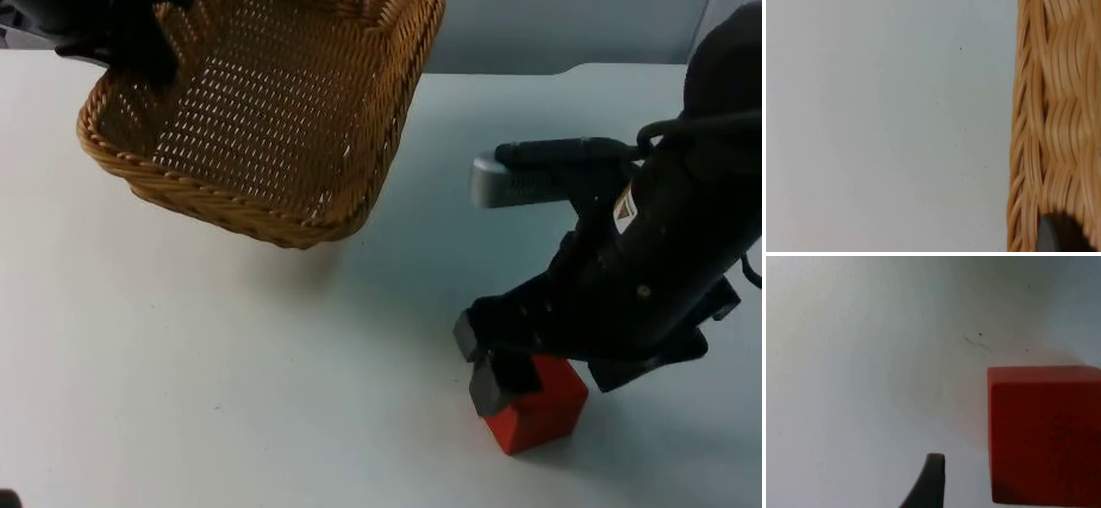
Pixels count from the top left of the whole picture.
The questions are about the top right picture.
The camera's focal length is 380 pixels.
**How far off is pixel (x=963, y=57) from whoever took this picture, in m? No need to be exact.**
0.28

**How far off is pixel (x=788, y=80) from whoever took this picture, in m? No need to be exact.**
0.24

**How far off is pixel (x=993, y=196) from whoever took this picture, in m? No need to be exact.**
0.26

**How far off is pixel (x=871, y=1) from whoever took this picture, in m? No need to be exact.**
0.27

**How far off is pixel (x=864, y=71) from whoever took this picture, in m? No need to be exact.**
0.26

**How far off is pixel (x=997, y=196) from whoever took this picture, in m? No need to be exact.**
0.26

